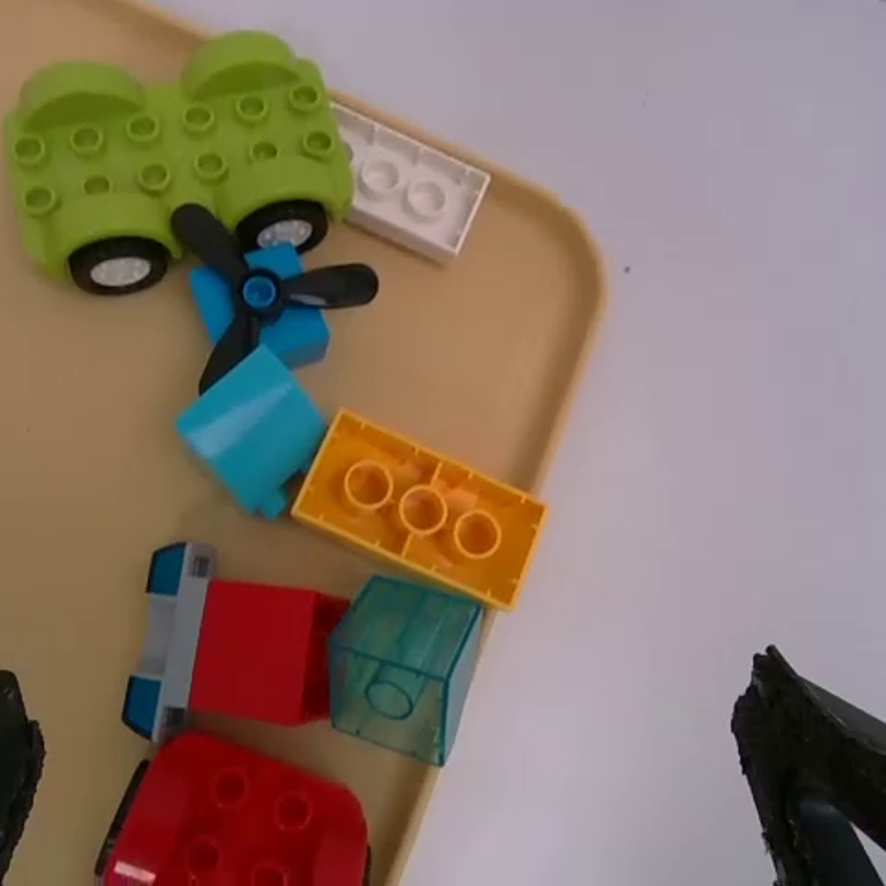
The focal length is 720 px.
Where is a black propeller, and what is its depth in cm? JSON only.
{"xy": [263, 296], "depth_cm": 20.1}
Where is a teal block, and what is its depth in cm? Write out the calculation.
Position in the image: (405, 645)
Edges: (377, 742), (421, 586)
Size in the image = sqrt((421 - 377)^2 + (742 - 586)^2) = 162 px
Real size ≈ 4.3 cm
Distance = focal length * real size / size in the image = 720 * 4.3 / 162 = 19.1 cm
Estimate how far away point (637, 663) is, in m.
0.218
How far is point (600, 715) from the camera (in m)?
0.213
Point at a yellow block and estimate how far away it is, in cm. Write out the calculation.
Position in the image: (418, 508)
Edges: (314, 461), (528, 559)
Size in the image = sqrt((528 - 314)^2 + (559 - 461)^2) = 235 px
Real size ≈ 6.4 cm
Distance = focal length * real size / size in the image = 720 * 6.4 / 235 = 19.6 cm
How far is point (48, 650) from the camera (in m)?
0.195
